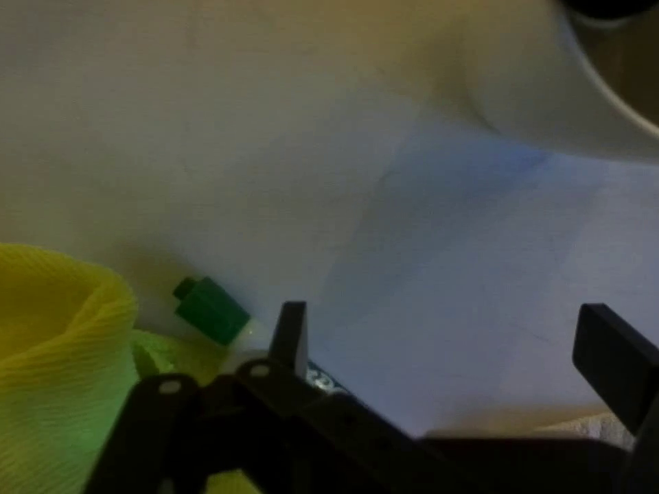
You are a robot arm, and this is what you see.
the green towel @ column 24, row 370 depth from viewpoint:
5.2 in
point column 29, row 423 / the green towel @ column 24, row 370 distance:
0.5 in
distance between point column 425, row 418 and point column 561, row 367:
2.3 in
closer to viewer point column 561, row 367 vs point column 204, row 389:
point column 204, row 389
